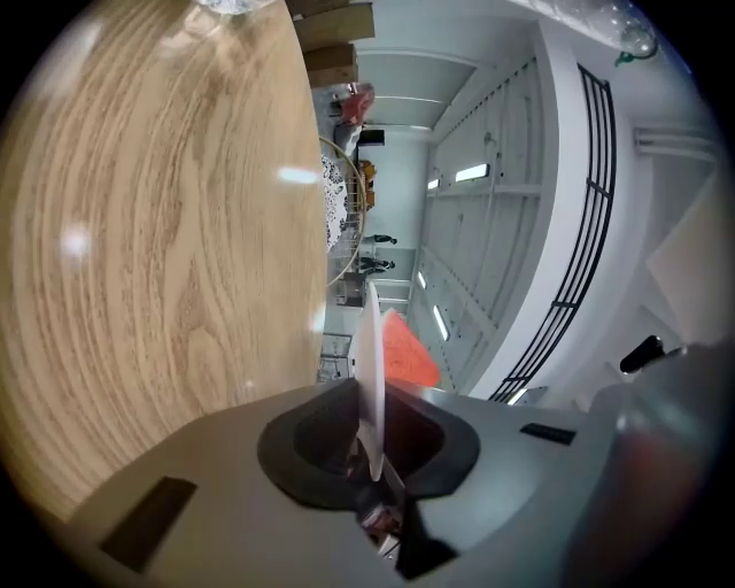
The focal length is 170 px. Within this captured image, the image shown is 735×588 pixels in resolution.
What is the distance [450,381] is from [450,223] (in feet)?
11.545

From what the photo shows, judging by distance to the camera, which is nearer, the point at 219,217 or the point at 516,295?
the point at 219,217

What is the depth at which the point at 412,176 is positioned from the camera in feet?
16.351

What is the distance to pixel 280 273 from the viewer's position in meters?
0.143

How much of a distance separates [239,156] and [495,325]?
2.808 m

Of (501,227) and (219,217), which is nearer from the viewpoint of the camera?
(219,217)

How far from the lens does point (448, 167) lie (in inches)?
142.67

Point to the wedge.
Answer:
(404, 351)

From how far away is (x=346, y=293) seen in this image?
4.231 m

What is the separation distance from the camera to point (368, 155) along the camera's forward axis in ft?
15.714

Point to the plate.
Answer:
[370,345]

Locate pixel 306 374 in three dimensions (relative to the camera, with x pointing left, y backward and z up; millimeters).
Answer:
(71, -194, -100)

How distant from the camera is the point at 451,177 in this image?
11.455ft

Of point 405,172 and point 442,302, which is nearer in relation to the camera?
point 442,302

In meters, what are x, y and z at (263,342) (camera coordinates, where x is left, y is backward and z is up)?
(0.078, -0.121, -0.039)

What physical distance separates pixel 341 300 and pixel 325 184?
391.2 cm

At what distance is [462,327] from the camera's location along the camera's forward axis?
3.001m

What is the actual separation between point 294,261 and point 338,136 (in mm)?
4164

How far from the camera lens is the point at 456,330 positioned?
3.193m
